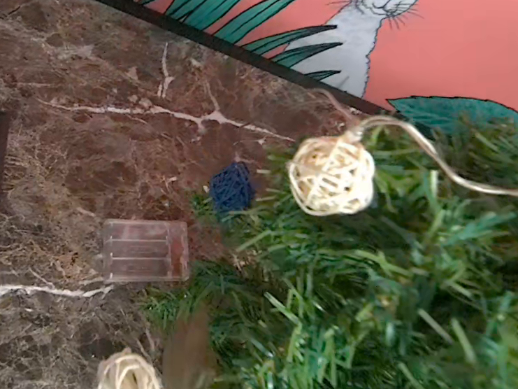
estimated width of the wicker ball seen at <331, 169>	3.1 cm
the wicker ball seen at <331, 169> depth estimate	17.3 cm
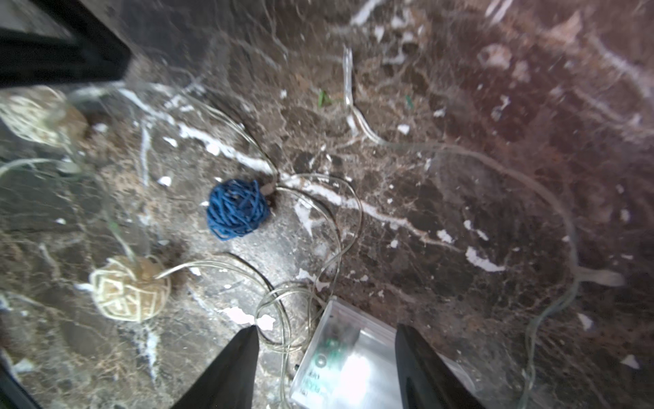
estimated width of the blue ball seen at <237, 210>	2.9 cm
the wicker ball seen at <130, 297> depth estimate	11.4 cm
